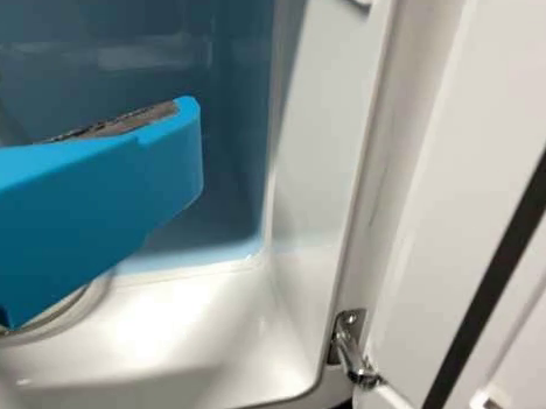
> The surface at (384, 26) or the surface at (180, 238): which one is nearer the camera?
the surface at (384, 26)
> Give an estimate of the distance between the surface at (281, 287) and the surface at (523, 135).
5.9 in
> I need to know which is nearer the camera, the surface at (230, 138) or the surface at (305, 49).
the surface at (305, 49)
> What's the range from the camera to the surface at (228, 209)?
12.1 in
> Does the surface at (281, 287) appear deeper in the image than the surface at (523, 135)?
yes
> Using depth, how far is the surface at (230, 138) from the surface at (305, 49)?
6.1 in
